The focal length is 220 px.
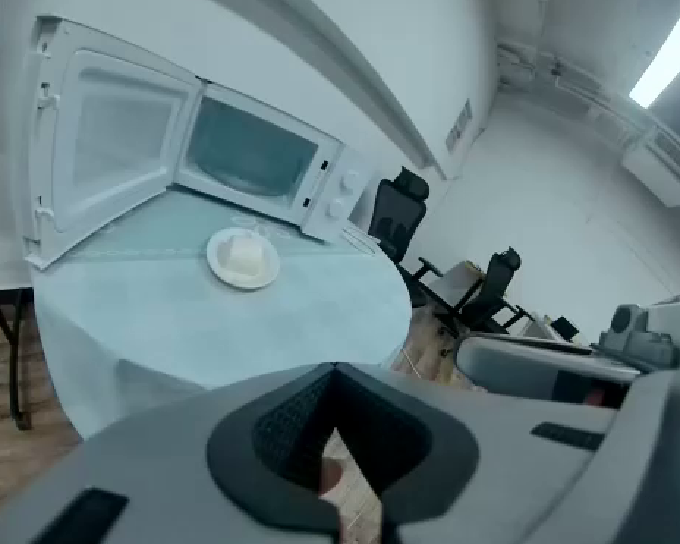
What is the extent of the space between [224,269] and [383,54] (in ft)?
4.026

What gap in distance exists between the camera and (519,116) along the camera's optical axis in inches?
73.08

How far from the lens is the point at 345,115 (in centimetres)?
106.1

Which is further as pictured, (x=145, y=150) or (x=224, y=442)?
(x=145, y=150)

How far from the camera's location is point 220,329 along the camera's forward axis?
24.1cm

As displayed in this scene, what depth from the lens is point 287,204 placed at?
1.801ft

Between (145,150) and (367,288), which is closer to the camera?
(145,150)

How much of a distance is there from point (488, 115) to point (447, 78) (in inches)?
54.14

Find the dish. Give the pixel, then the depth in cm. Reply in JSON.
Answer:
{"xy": [244, 258], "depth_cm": 32.1}

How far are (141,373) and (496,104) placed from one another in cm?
355.3

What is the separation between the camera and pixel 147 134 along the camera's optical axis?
0.247 metres

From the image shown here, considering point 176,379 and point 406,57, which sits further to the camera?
point 406,57

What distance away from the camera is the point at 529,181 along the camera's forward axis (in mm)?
1916

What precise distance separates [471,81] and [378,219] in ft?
5.214

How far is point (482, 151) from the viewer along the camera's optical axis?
7.162 feet

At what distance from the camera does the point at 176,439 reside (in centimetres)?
4.5

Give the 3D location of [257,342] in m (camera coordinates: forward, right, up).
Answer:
(0.255, -0.100, -0.087)

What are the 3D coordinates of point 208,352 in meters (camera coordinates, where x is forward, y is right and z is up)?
(0.210, -0.139, -0.088)
